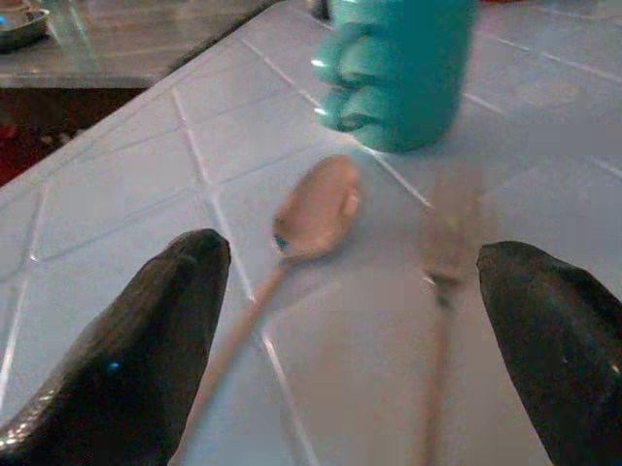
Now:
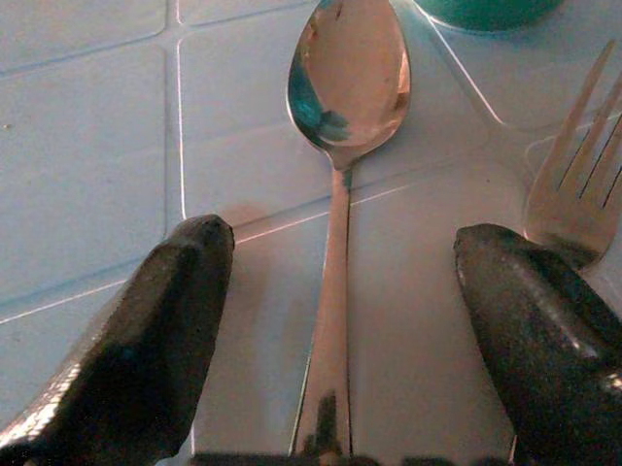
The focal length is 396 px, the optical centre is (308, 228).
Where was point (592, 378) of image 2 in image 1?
on the gripper
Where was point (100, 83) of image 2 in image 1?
[167, 231]
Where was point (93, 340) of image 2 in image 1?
on the gripper
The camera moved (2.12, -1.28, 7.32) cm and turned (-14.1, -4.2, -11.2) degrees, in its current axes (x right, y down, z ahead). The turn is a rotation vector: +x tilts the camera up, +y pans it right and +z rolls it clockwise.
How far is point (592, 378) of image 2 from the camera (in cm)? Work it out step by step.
Match in image 1: it moves with the camera, so can't triangulate
Estimated depth ≈ 5.7 cm
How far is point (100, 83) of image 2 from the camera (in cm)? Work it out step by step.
Match in image 1: (167, 231)
Lens distortion: small
With the camera's turn undone = (167, 231) rotated by (14.1, 4.2, 11.2) degrees = (206, 108)
Parallax in x = 206 - 100 = 106 px
Pixels from centre = 206 - 308 = -102 px
Depth = (focal length * move right - pixels from centre * move ahead) / parallax = (396 * 2.12 - (-102) * 7.32) / 106 = (839.52 - (-746.64)) / 106 = 1586.16 / 106 = 15.0 cm
